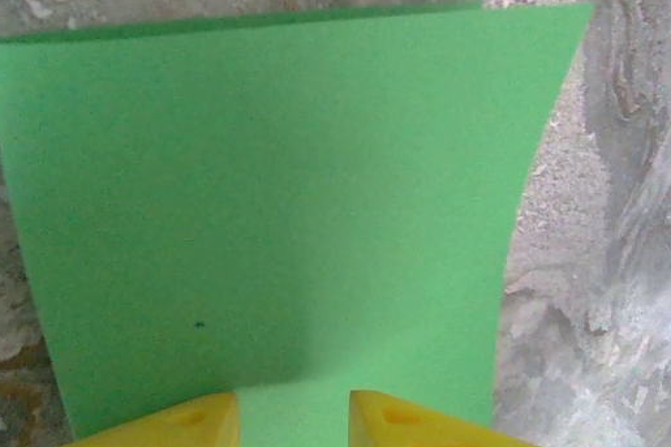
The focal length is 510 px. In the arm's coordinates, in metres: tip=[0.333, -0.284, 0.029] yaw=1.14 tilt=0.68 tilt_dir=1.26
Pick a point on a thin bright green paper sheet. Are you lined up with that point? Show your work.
Thin bright green paper sheet: pixel (265, 206)
Going straight down, the gripper lands at: (258, 391)
Offset right in the picture ~ 0.002 m
Offset up in the picture ~ 0.038 m
Picture right, in the arm's axes = (cos(yaw), sin(yaw)) = (cos(1.14), sin(1.14)) = (0.418, 0.909)
Picture up, in the arm's axes = (-sin(yaw), cos(yaw)) = (-0.909, 0.418)
Move = offset right * picture right + offset up * picture up = 0.002 * (0.418, 0.909) + 0.038 * (-0.909, 0.418) = (-0.034, 0.018) m
Goal = tip + move = (0.333, -0.284) + (-0.034, 0.018) = (0.299, -0.266) m
Length of the move = sqrt((-0.034)**2 + 0.018**2) = 0.038 m
Lined up (within 0.02 m)? 0.038 >= 0.02, so no
